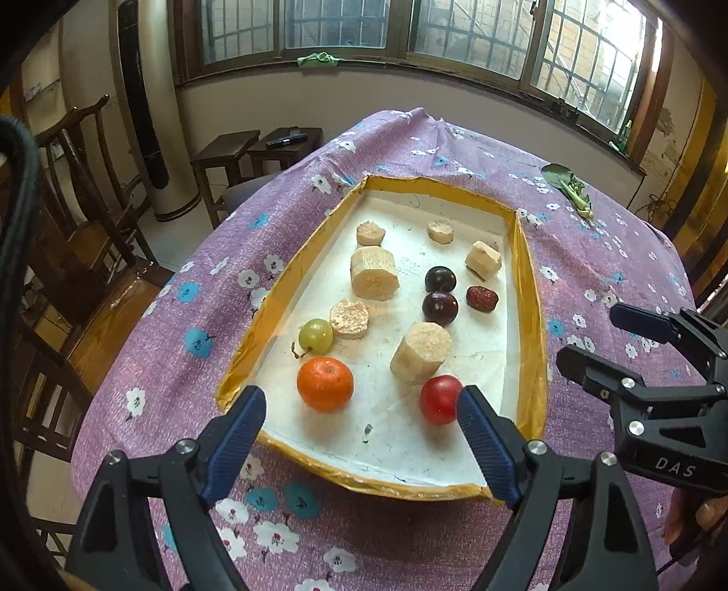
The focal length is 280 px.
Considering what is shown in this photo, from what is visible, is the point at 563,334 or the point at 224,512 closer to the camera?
the point at 224,512

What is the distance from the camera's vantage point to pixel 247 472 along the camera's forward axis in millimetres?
151

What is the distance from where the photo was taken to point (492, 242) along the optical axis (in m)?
0.298

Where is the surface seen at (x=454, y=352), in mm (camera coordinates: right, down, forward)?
(75, 31, 212)

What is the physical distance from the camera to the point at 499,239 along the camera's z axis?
302 millimetres

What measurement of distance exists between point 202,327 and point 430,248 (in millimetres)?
227

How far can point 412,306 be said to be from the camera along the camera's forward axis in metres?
0.235

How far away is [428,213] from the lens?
316 millimetres

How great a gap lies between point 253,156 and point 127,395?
1.243 meters

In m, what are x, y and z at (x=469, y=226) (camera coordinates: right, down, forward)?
(0.133, -0.105, 0.310)

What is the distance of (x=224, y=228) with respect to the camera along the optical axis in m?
0.280

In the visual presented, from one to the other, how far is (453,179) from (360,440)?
36.7 cm

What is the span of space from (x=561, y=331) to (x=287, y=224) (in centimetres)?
29.6

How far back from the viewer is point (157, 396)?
6.26 inches

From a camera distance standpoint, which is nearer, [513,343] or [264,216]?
[513,343]

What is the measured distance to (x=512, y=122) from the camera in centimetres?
91.0

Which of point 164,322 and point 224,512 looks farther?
point 164,322

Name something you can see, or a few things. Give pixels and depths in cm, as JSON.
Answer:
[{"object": "green leafy vegetable", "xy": [569, 183], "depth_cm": 42.0}, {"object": "red date", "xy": [481, 298], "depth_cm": 22.7}, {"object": "red tomato", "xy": [439, 399], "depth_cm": 16.2}, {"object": "green grape", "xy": [315, 336], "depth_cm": 19.0}]
